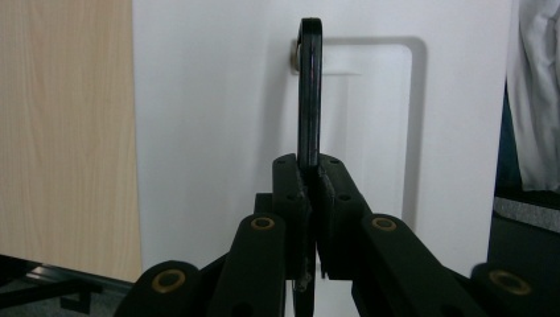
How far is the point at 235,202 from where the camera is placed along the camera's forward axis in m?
0.324

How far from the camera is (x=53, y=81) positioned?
0.354 m

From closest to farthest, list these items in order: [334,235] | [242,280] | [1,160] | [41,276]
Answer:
[242,280] < [334,235] < [1,160] < [41,276]

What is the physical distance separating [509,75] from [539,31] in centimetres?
5.0

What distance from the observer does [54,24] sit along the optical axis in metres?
0.343

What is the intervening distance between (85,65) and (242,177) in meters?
0.238

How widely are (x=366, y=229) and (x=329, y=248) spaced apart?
1.5 cm

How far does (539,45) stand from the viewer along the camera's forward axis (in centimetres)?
31.1

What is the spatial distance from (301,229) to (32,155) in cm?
44.2

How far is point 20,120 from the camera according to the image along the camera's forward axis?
368mm

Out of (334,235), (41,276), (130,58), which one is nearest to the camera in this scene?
(334,235)

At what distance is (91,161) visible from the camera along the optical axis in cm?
36.3

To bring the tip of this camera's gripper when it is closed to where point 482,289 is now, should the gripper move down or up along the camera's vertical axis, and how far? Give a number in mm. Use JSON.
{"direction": "down", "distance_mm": 19}

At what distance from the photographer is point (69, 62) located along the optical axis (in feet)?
1.140

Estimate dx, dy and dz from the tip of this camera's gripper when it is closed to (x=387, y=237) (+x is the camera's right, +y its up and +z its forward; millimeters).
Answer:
(16, -12, -44)

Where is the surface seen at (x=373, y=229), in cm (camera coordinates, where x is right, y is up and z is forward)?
(2.3, -1.8, 7.2)

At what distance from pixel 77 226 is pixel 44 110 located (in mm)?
156

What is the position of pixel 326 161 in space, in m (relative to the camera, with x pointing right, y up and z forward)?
(0.018, -0.001, 0.114)

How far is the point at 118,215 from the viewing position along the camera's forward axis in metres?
0.370

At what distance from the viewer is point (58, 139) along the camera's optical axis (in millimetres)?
365

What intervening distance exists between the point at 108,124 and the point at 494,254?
48.4 centimetres

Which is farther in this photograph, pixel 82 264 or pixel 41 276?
pixel 41 276

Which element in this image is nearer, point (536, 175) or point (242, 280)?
point (242, 280)

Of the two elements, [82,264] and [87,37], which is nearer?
[87,37]

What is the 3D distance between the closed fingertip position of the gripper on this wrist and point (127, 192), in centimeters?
32.4

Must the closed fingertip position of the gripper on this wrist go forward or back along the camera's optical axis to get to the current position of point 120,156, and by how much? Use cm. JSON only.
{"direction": "forward", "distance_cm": 24.3}

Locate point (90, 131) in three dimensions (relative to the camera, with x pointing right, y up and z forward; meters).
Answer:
(-0.238, 0.034, 0.358)
